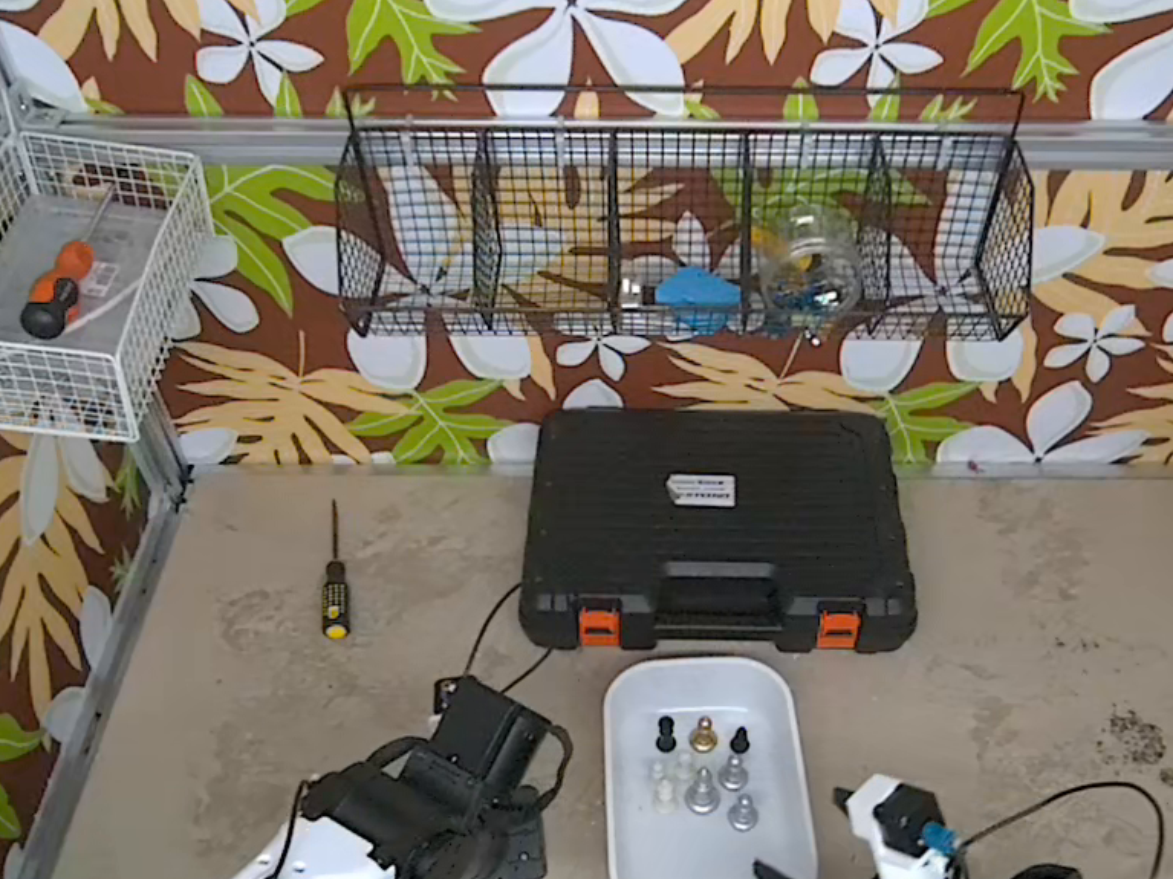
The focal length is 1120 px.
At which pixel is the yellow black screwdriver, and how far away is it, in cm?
(335, 583), 111.2 cm
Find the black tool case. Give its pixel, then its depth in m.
(698, 525), 1.107 m
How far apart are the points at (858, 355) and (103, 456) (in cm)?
77.8
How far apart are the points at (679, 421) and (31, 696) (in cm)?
67.4
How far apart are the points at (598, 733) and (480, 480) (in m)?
0.42
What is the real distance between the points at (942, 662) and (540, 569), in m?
0.40
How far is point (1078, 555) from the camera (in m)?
1.17
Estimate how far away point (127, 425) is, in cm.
82.2
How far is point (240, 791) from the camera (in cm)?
98.9
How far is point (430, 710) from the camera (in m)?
1.04
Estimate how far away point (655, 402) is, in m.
1.20
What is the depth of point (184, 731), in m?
1.03
